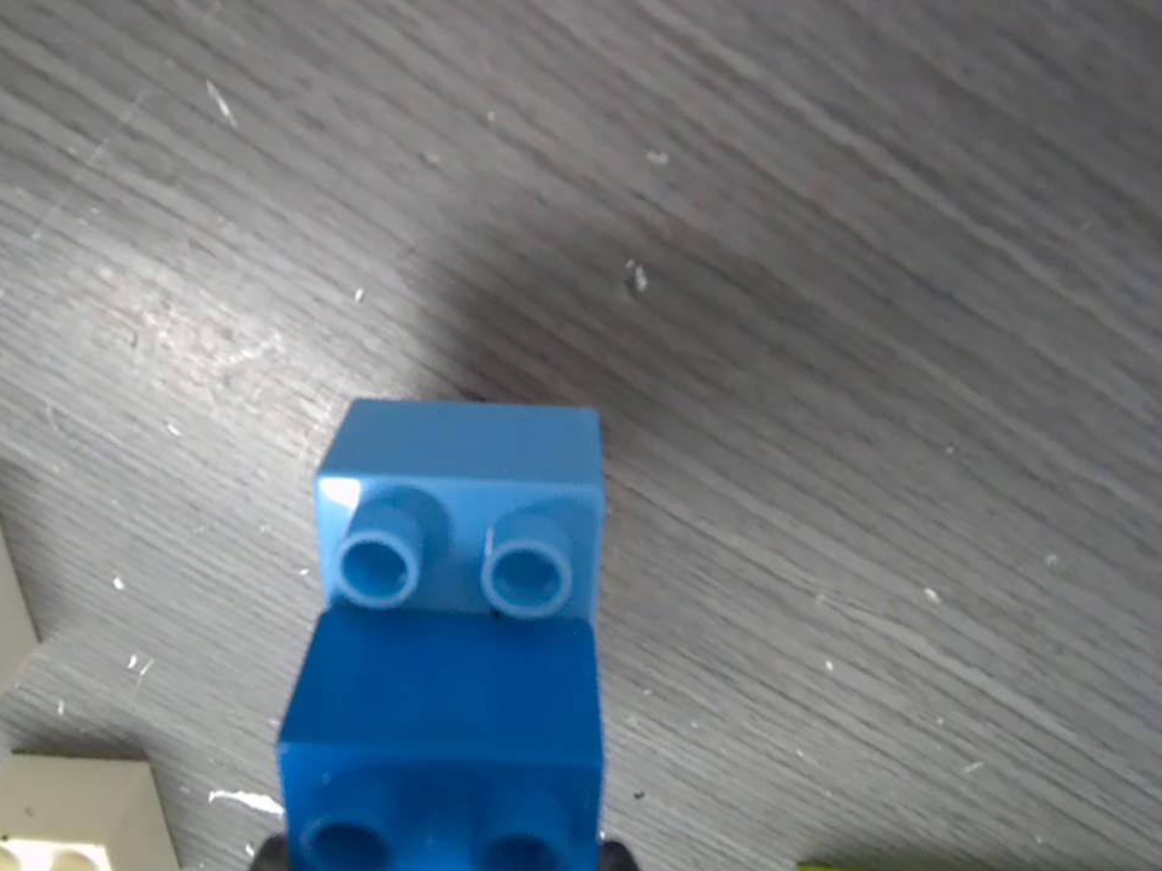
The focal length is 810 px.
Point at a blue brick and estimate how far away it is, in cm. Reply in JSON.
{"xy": [455, 490], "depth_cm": 8.4}
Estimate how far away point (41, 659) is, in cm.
15.4
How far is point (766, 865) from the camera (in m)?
0.155
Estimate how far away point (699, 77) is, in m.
0.100
